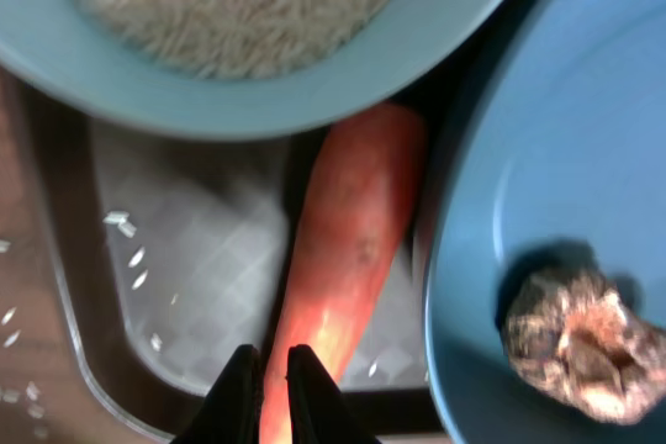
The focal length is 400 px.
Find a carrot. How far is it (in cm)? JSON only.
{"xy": [363, 190], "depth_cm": 10.9}
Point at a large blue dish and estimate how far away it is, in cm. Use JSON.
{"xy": [558, 189], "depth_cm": 12.8}
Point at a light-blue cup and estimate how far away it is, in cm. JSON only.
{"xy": [47, 42], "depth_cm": 7.8}
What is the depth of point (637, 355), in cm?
12.8
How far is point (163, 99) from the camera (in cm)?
8.5
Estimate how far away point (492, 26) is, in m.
0.11
